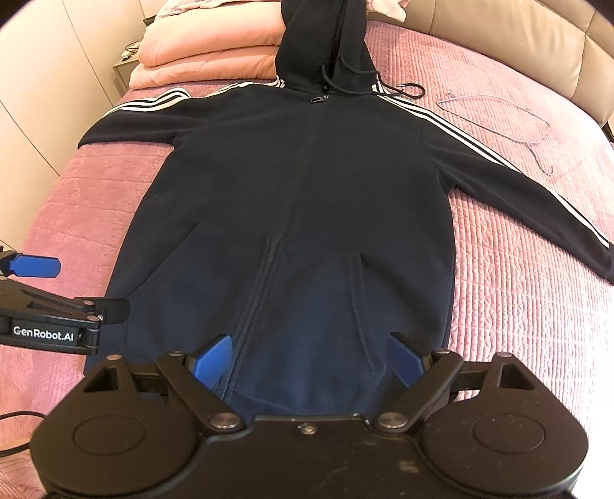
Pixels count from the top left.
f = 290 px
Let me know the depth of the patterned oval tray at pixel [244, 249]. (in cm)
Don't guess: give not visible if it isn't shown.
not visible
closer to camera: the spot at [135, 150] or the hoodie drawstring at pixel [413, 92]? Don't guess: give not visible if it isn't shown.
The spot at [135, 150]
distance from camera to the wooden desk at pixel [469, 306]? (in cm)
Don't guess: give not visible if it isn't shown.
not visible
